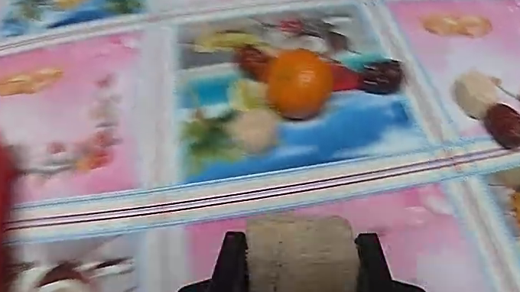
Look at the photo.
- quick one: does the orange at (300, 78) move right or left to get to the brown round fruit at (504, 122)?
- right
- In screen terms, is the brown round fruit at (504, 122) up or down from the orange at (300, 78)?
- down
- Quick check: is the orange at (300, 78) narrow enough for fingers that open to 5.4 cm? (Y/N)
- Y
